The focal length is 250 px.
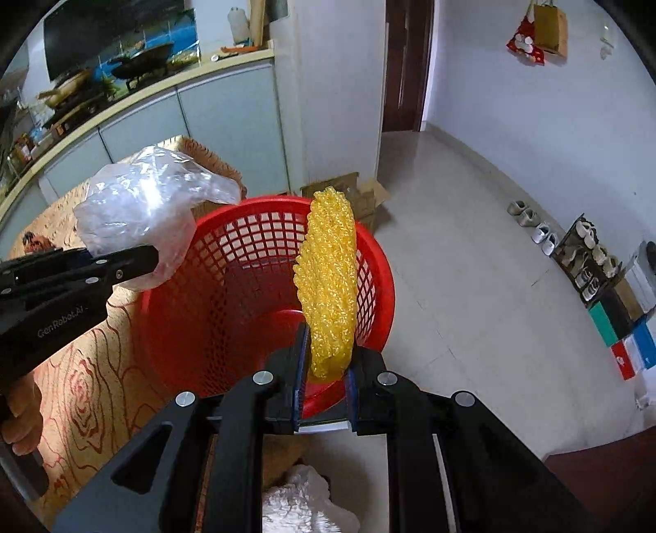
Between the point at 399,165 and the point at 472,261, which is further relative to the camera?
the point at 399,165

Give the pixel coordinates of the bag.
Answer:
(139, 213)

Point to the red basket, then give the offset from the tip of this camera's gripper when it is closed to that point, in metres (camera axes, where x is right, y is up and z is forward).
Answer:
[229,294], offset (-0.117, 0.006, 0.159)

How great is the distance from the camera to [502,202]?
1.30m

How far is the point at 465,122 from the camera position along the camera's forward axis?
1473 mm

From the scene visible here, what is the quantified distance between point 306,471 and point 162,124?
114.8cm

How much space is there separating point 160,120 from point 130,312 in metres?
0.93

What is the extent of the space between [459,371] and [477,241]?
2.229 ft

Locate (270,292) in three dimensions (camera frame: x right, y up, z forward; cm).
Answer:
(-7.0, -2.9, 31.7)

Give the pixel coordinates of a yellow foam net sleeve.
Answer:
(328, 283)

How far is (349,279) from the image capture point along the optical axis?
93mm

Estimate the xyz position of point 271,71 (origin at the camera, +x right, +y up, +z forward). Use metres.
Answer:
(-0.212, 0.765, 0.740)

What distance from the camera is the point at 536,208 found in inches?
46.68

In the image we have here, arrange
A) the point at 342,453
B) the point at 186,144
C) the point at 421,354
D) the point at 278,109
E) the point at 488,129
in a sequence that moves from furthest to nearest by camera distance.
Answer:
the point at 488,129, the point at 278,109, the point at 421,354, the point at 342,453, the point at 186,144

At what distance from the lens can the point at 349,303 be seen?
0.294 ft

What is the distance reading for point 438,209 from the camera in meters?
1.24

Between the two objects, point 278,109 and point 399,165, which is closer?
point 278,109

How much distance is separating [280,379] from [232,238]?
0.21 metres

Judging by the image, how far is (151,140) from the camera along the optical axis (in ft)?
2.38

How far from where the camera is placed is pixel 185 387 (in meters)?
0.15
